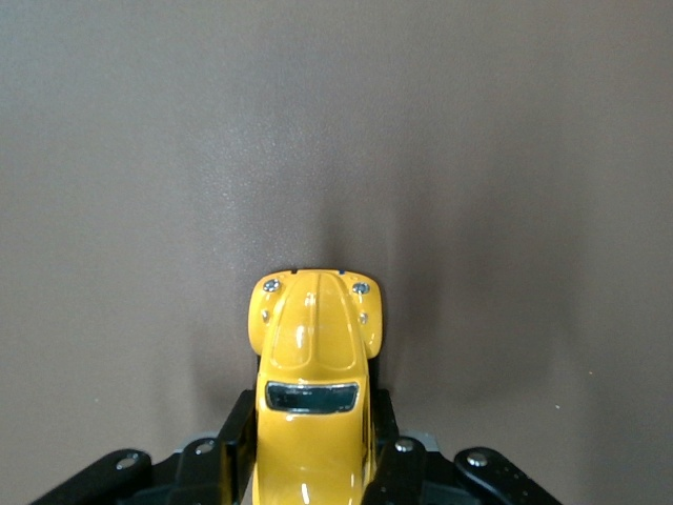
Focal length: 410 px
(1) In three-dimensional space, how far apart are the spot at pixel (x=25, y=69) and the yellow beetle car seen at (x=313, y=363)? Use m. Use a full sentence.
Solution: The real-world distance between the spot at pixel (x=25, y=69) and the yellow beetle car seen at (x=313, y=363) is approximately 0.147 m.
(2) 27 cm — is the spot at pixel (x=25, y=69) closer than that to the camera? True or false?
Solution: true
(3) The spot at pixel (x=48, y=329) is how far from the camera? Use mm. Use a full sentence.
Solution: Looking through the camera, the spot at pixel (x=48, y=329) is about 155 mm away.
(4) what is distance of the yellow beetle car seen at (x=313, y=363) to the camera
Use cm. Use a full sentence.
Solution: The distance from the camera to the yellow beetle car seen at (x=313, y=363) is 13.4 cm.
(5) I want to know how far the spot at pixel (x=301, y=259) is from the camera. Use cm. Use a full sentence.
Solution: Measured from the camera, the spot at pixel (x=301, y=259) is 15.2 cm away.
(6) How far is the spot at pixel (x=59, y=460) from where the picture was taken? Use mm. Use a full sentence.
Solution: The camera sees the spot at pixel (x=59, y=460) at a depth of 161 mm.
